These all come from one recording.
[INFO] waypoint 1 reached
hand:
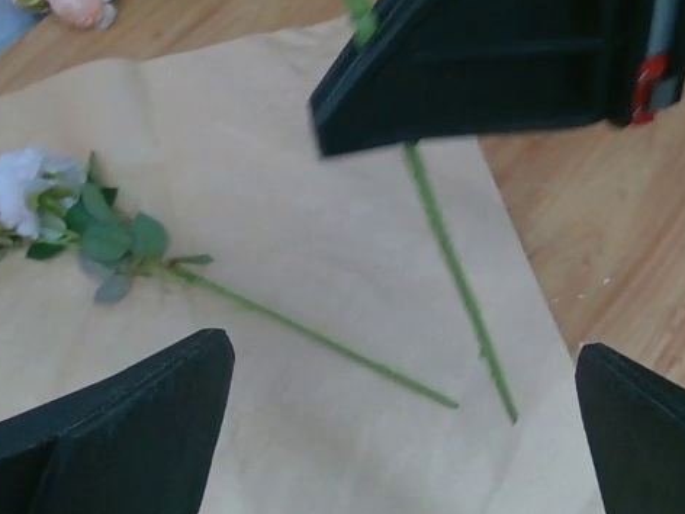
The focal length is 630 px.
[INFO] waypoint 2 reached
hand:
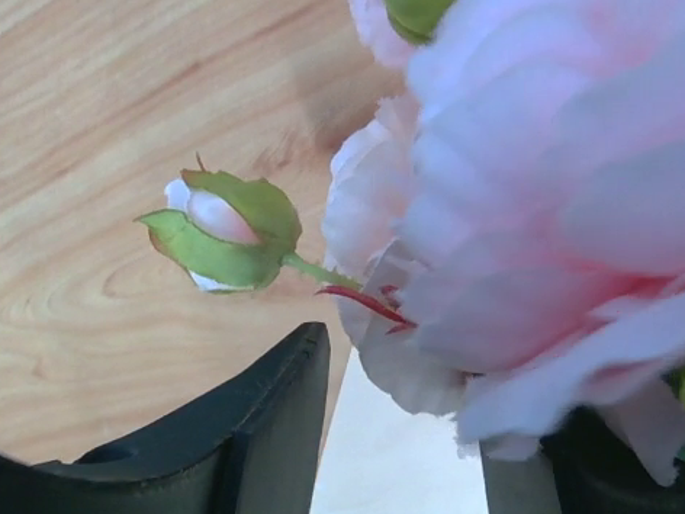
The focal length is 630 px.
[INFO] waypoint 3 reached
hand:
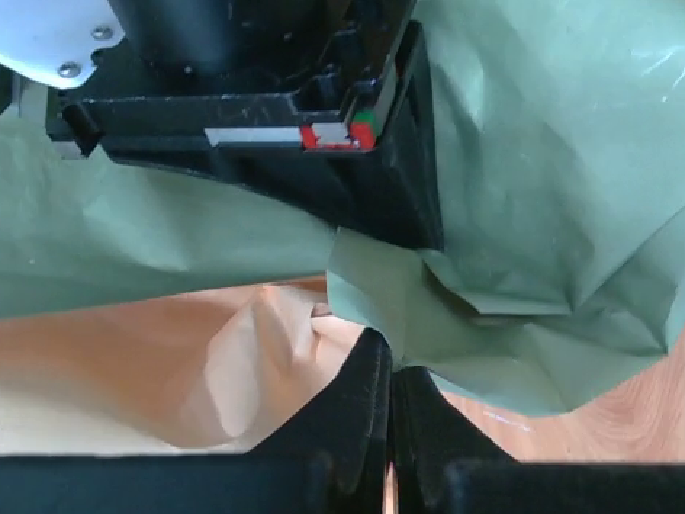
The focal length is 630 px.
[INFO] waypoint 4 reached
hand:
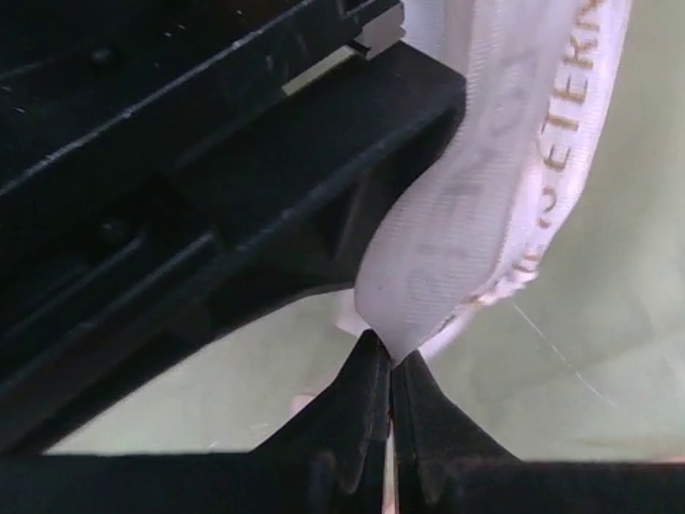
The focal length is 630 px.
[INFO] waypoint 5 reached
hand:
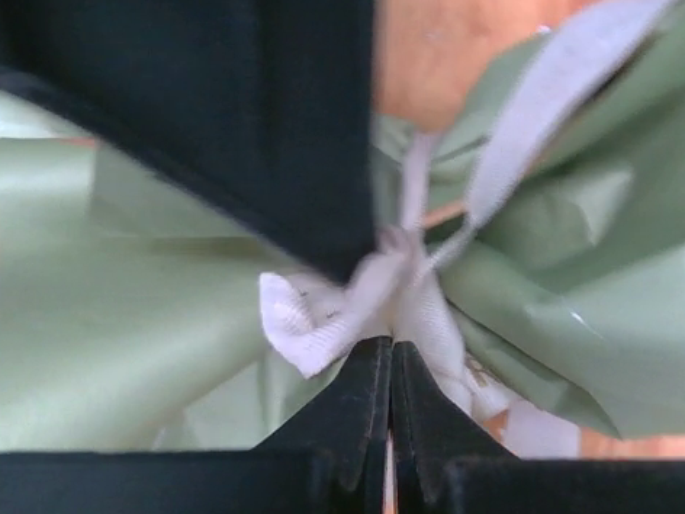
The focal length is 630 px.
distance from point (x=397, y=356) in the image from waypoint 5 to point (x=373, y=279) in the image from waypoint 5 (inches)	0.8
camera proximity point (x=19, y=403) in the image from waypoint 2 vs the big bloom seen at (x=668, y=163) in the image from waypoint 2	big bloom seen at (x=668, y=163) in the image from waypoint 2
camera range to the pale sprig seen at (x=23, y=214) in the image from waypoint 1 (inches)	19.9
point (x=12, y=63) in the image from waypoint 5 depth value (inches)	3.3
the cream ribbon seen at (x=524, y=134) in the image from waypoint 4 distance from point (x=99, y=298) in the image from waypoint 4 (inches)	3.1
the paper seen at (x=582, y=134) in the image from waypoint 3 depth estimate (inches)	7.3
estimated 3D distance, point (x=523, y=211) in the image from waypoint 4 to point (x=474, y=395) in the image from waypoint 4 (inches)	4.9
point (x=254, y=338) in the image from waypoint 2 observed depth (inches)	8.4
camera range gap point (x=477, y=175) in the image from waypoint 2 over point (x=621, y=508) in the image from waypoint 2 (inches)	1.3
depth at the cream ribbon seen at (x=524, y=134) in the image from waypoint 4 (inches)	4.5
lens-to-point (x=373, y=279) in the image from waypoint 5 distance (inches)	5.5
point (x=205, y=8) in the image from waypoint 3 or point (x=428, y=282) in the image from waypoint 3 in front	point (x=205, y=8) in the image from waypoint 3
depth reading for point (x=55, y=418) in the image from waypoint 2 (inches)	10.5
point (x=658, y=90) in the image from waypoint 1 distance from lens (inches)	6.2
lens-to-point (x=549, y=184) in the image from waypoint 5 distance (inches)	6.5
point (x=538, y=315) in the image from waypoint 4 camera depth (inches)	8.5
